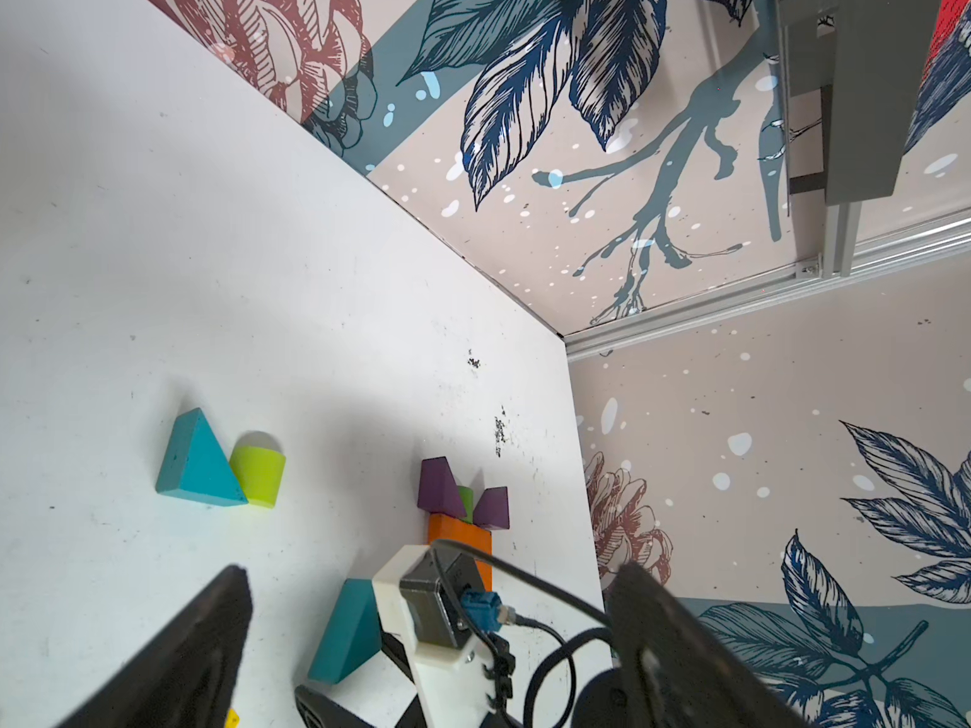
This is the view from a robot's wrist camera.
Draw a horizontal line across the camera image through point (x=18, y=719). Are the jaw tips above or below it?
above

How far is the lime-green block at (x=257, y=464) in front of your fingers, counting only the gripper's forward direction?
0.141 meters

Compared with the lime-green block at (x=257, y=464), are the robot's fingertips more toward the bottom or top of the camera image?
bottom

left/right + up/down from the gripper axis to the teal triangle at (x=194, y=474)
left 0.122 meters; down 0.070 meters

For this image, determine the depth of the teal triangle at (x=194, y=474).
0.221 meters

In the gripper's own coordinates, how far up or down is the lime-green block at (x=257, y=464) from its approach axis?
down 0.094 meters

